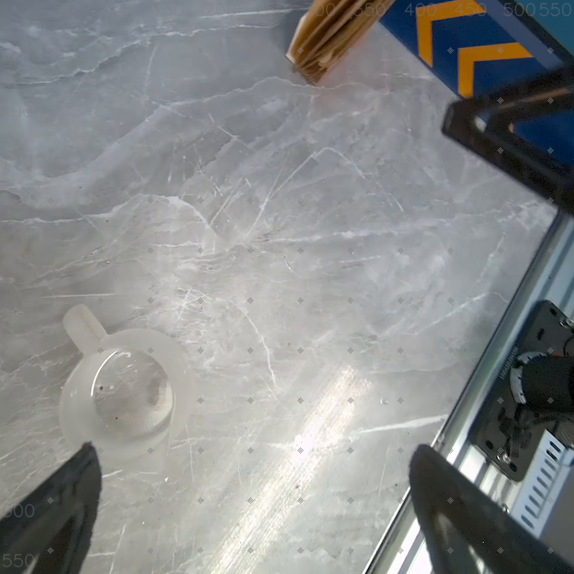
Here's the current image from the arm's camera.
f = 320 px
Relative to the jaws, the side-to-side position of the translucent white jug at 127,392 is 11.7 cm left.
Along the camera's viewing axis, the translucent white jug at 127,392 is 30.0 cm out.
